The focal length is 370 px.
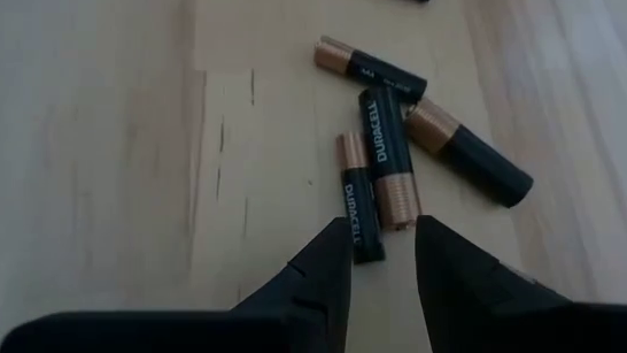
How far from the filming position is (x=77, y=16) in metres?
0.132

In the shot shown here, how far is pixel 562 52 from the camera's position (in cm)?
15.8

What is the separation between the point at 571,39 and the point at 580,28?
0.41 inches

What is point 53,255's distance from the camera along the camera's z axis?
10.7cm

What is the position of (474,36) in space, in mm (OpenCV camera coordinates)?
(69, -60, 154)

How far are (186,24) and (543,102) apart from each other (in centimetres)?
14.4

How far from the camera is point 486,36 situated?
0.155 metres

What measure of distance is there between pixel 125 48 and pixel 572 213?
170mm

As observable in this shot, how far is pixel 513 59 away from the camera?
0.502 feet

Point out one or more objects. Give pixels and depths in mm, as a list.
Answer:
- copper-topped batteries [386,170]: 117 mm

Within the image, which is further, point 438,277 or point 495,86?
point 495,86

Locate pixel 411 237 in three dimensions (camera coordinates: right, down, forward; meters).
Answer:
(0.032, 0.020, 0.122)

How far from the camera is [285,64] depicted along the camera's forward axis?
13.7 centimetres

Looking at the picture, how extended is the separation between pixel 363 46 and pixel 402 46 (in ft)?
0.054

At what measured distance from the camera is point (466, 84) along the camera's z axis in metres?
0.145

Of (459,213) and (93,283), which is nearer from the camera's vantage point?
(93,283)

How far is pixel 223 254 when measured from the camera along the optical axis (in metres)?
0.113

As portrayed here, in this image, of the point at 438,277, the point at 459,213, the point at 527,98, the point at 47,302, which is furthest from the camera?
the point at 527,98
